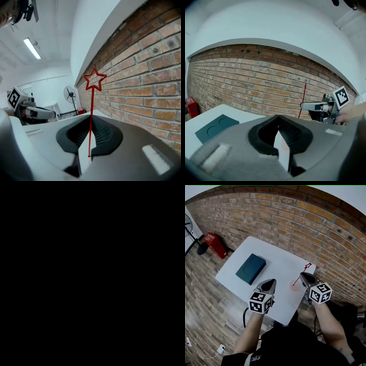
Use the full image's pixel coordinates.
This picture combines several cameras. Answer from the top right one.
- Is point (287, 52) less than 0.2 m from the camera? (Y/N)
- N.
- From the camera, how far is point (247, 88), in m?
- Relative to the camera, point (247, 88) sits at a depth of 0.482 m.
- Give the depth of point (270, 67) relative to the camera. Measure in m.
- From the look of it, point (270, 67) is 0.472 m from the camera.
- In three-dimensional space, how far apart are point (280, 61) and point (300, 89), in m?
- The actual distance between point (280, 61) and point (300, 89) is close to 0.336 m.
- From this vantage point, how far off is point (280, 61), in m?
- The distance between the lens and point (280, 61) is 0.470 m.
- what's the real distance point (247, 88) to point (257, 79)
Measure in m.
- Point (257, 79) lies at a distance from point (247, 88) of about 0.130 m.
